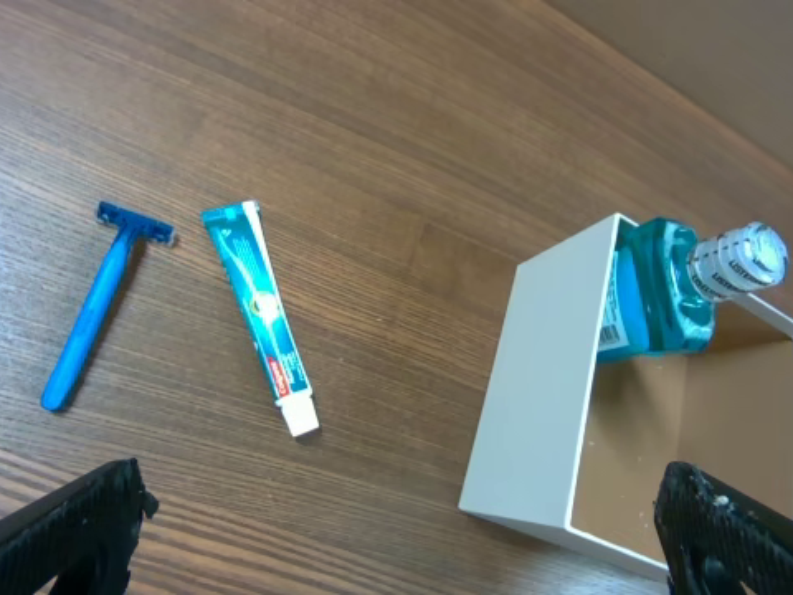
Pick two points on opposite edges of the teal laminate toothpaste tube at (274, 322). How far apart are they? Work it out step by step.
Physical size ≈ 14.3 cm
Edges: (227, 205), (317, 429)
Apparent size = √((317 − 227)² + (429 − 205)²) = 241 px
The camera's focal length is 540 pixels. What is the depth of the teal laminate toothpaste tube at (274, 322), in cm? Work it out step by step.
Depth = focal length × physical size ÷ apparent size = 540 × 14.3 ÷ 241 = 32.0 cm
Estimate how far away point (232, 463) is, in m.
0.29
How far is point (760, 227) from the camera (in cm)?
25.0
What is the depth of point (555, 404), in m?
0.29
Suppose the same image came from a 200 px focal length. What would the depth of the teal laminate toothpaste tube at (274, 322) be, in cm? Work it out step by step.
Depth = focal length × physical size ÷ apparent size = 200 × 14.3 ÷ 241 = 11.9 cm
